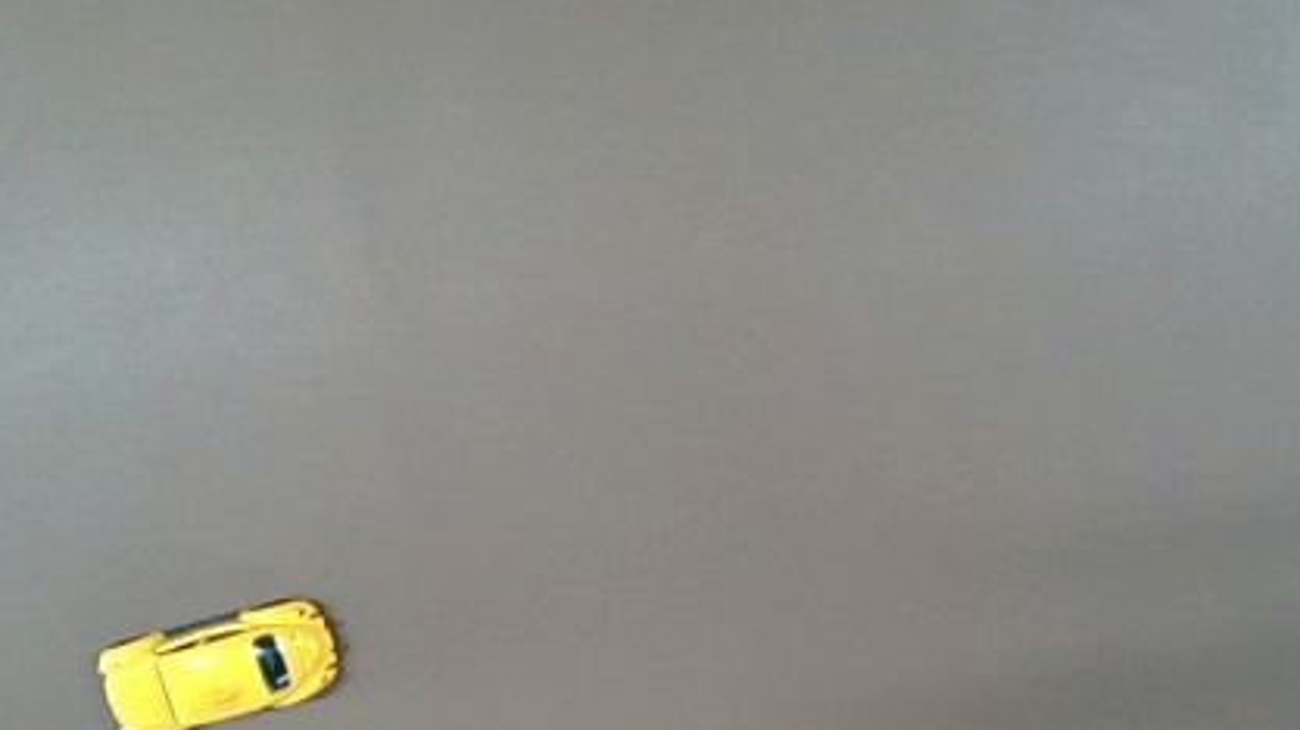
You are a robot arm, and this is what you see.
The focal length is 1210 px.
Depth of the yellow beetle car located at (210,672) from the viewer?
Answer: Approximately 0.527 meters.
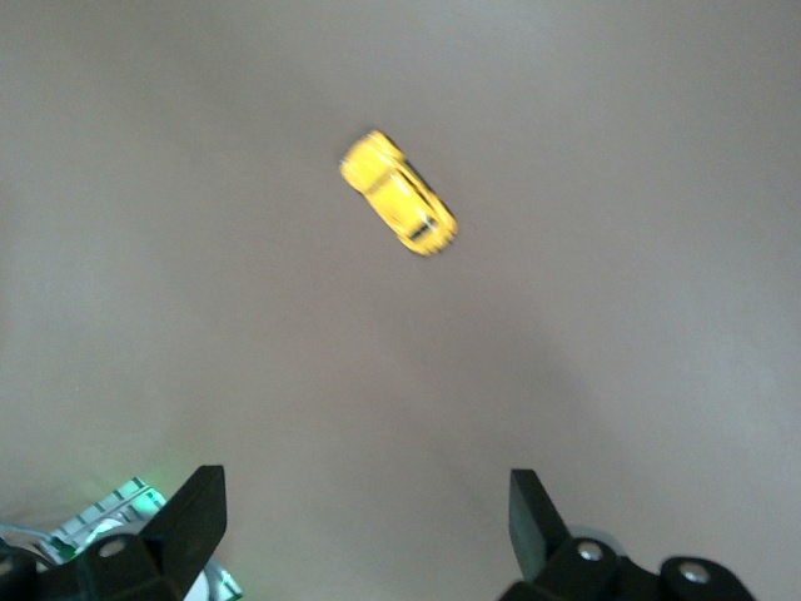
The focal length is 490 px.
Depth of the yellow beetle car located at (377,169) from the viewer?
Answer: Approximately 0.375 meters.
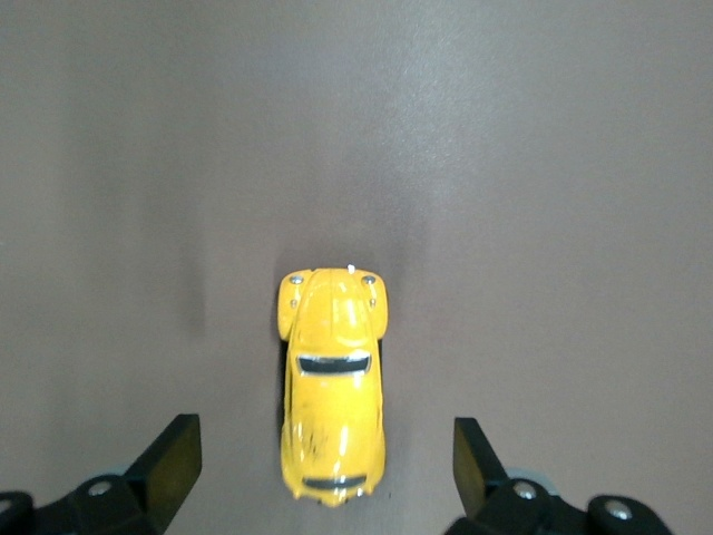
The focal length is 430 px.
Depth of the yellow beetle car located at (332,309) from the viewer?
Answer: Approximately 0.170 meters.
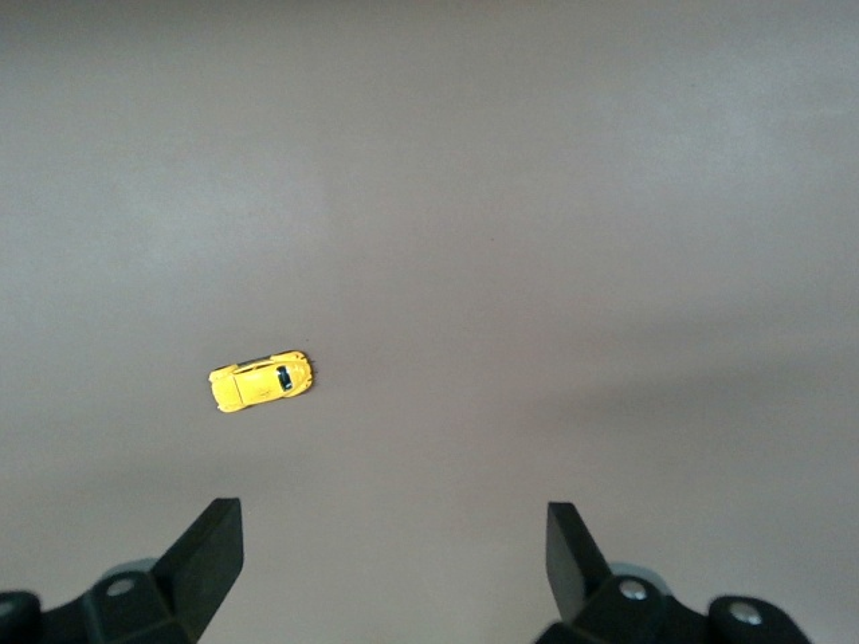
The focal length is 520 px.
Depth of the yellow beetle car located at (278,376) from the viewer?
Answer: Approximately 0.527 meters.
